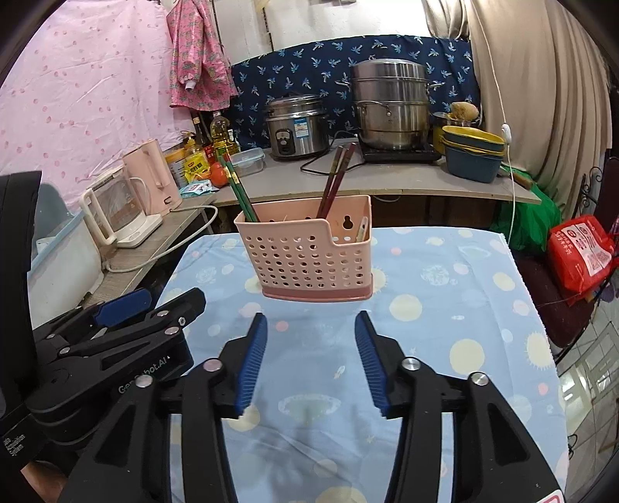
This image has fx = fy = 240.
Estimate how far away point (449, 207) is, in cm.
70.0
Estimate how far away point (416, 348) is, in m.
0.279
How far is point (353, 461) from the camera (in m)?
0.185
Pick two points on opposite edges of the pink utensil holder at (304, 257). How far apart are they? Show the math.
True size ≈ 16.0 cm
Opposite edges: (301, 199), (307, 301)
Size in pixels = √((307 − 301)² + (301 − 199)²) = 102 px
